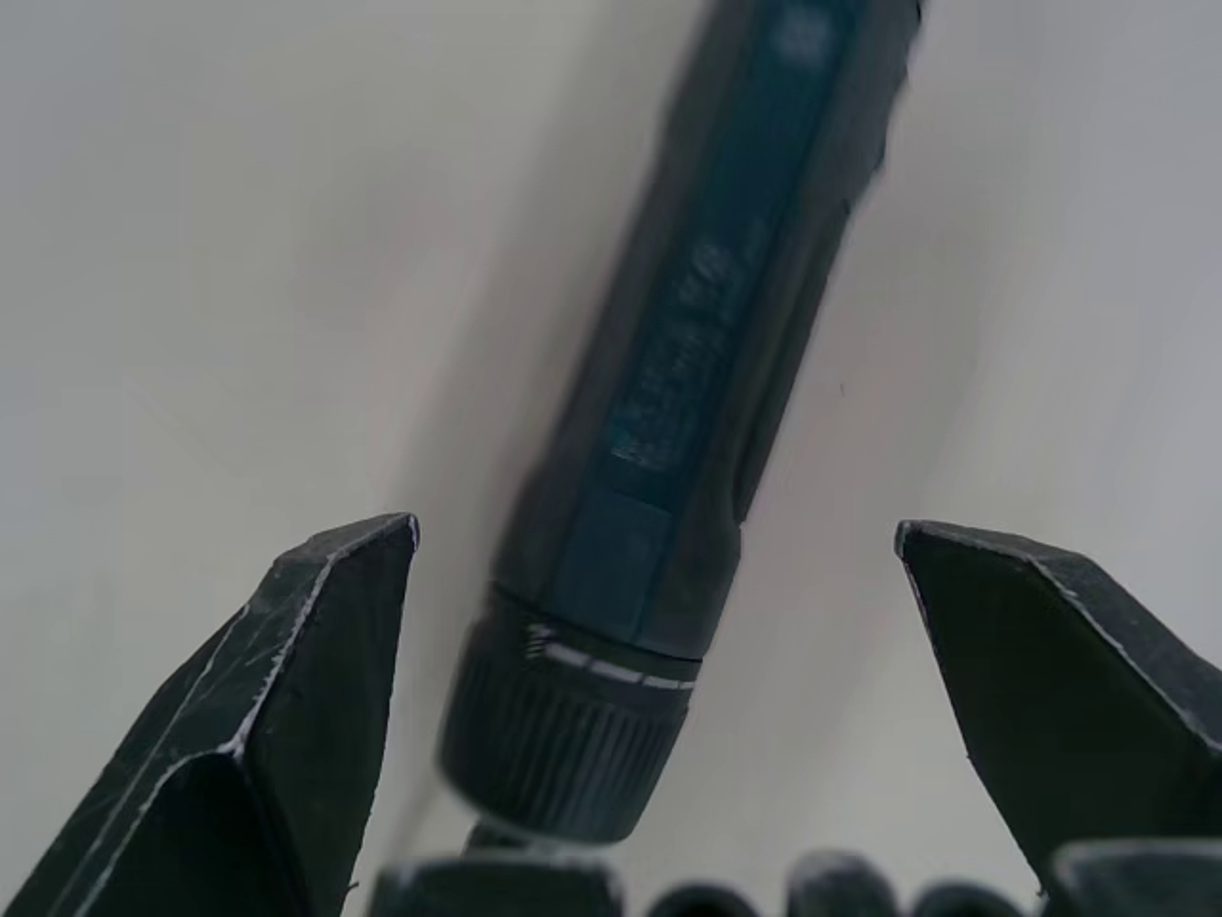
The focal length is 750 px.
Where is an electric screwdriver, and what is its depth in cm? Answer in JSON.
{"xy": [617, 554], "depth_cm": 9.6}
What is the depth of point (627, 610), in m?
0.096
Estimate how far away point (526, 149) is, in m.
0.125
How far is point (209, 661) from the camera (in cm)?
6.5
